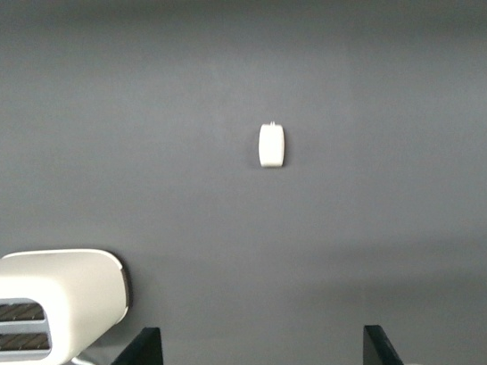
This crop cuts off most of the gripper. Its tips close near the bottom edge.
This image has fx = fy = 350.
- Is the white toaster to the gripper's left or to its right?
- Left
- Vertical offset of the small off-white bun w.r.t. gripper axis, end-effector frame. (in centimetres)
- Up: 14.0 cm
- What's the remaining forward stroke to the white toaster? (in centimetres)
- 26.6 cm
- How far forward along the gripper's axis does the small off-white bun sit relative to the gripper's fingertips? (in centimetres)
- 37.8 cm
